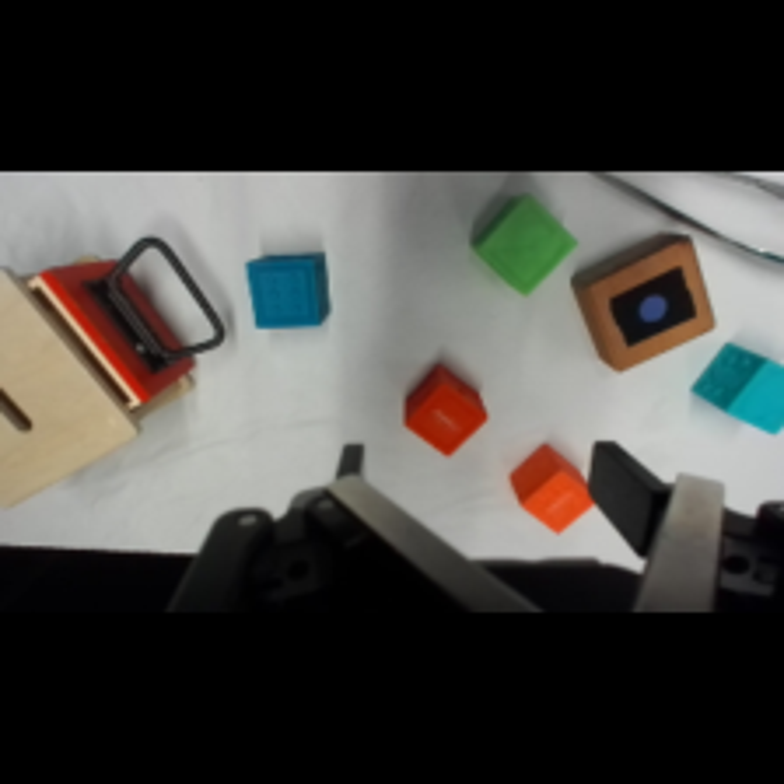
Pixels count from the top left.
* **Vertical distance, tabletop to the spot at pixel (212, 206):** 0.000m
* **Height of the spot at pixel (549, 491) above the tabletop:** 0.051m
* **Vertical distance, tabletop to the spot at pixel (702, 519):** 0.321m
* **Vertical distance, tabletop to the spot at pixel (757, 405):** 0.051m
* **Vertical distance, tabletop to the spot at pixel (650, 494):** 0.302m
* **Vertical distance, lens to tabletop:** 0.400m
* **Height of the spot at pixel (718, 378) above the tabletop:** 0.021m
